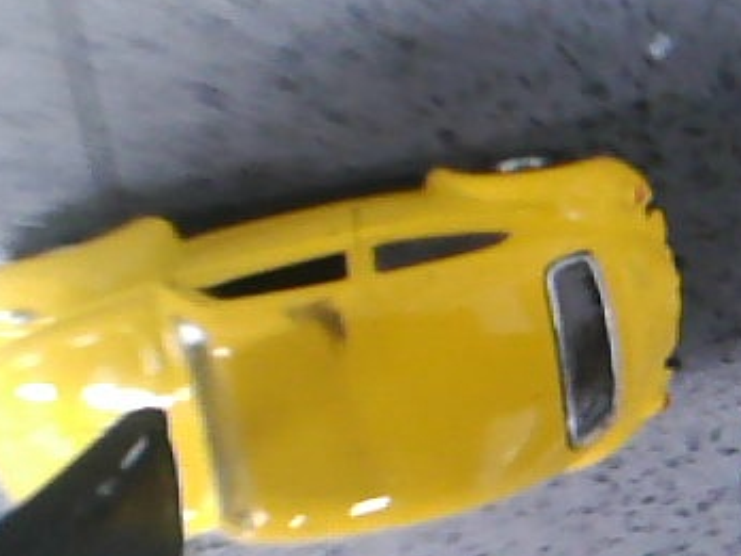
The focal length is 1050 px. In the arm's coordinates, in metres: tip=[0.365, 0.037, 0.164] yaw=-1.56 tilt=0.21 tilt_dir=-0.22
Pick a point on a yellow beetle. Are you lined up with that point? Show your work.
Yellow beetle: at (403, 356)
Spot straight below the gripper: (472, 402)
Gap right in the image ≈ -0.009 m
Gap up in the image ≈ 0.006 m
Image right, in the arm's axes = (cos(yaw), sin(yaw)) = (cos(-1.56), sin(-1.56)) = (0.011, -1.000)
Image up, in the arm's axes = (-sin(yaw), cos(yaw)) = (1.000, 0.011)
Move = gap right × image right + gap up × image up = -0.009 × (0.011, -1.000) + 0.006 × (1.000, 0.011) = (0.006, 0.009) m
Target = tip + move = (0.365, 0.037) + (0.006, 0.009) = (0.371, 0.046) m
Length of the move = √(0.006² + 0.009²) = 0.011 m
Lined up (within 0.02 m)? 0.011 < 0.02, so yes
